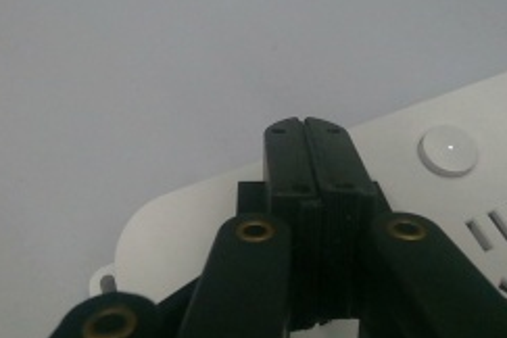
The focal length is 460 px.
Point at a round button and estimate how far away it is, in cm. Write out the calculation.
Pixel: (447, 147)
Edge pixels: (427, 131), (469, 172)
Size in pixels = sqrt((469 - 427)^2 + (172 - 131)^2) = 59 px
Actual size ≈ 1.5 cm
Distance from the camera = focal length * actual size / size in pixels = 460 * 1.5 / 59 = 11.7 cm
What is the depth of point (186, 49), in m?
0.186
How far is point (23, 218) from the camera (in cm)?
14.5
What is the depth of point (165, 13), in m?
0.197
